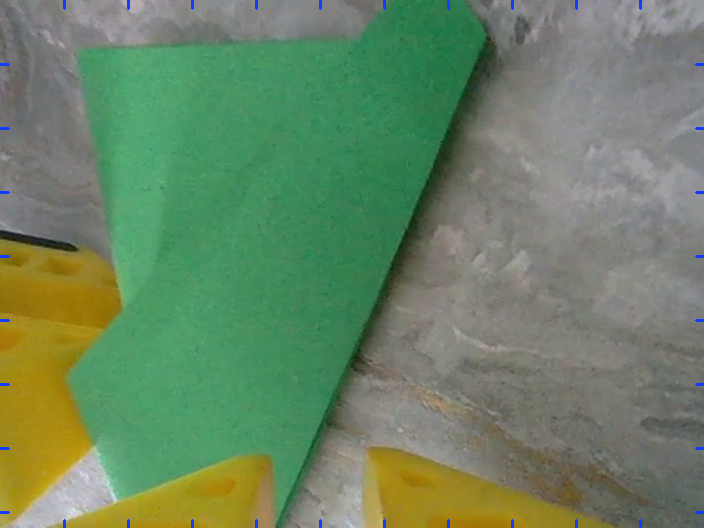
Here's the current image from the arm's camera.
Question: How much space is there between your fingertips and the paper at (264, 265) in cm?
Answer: 3.8

